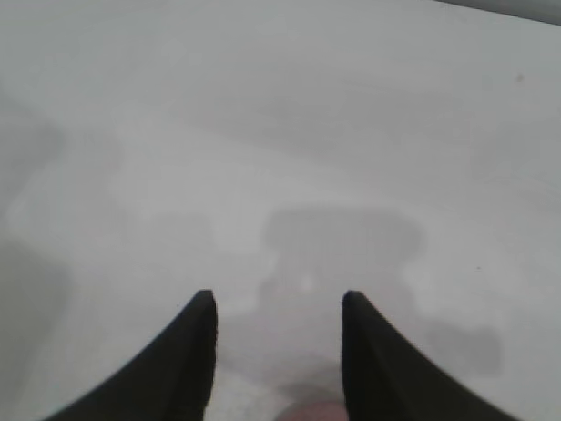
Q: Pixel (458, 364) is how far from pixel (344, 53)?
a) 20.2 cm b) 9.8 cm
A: a
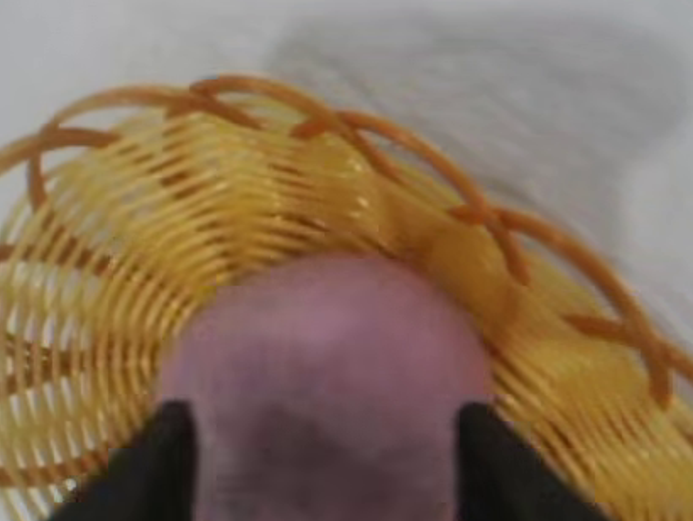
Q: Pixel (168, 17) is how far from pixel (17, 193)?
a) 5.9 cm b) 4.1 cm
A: a
